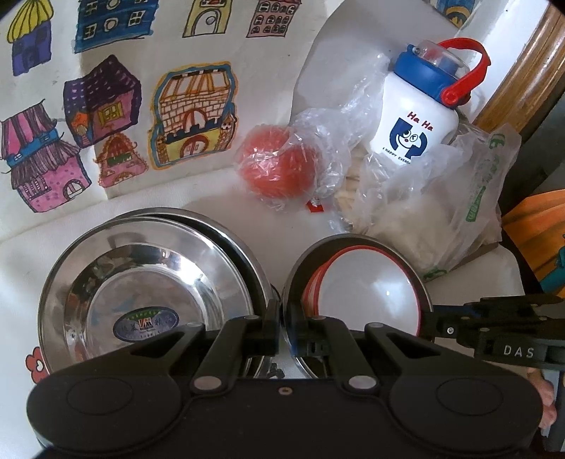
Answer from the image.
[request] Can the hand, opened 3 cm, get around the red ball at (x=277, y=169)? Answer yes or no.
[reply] no
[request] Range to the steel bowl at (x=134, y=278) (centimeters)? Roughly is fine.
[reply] Estimated at 18 cm.
